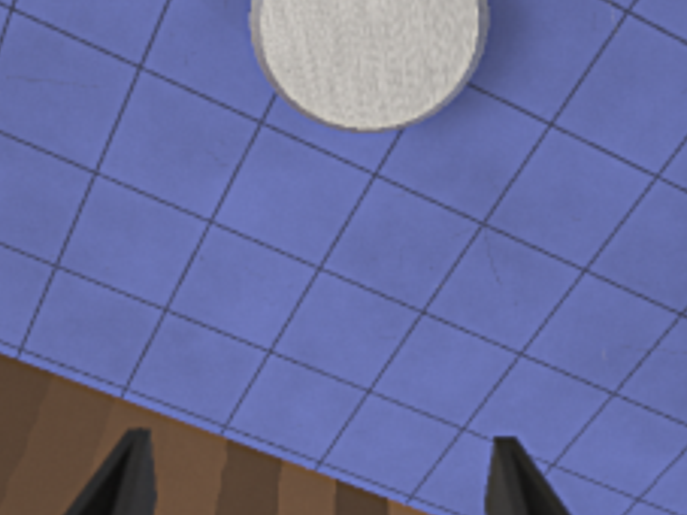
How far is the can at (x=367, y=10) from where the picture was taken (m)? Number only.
0.322
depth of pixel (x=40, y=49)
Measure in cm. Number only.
36.5
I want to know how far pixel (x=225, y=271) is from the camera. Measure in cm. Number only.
42.2
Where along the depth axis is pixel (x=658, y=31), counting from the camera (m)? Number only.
0.362
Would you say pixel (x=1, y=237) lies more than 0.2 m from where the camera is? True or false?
True.
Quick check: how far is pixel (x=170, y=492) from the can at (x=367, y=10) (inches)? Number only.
22.8
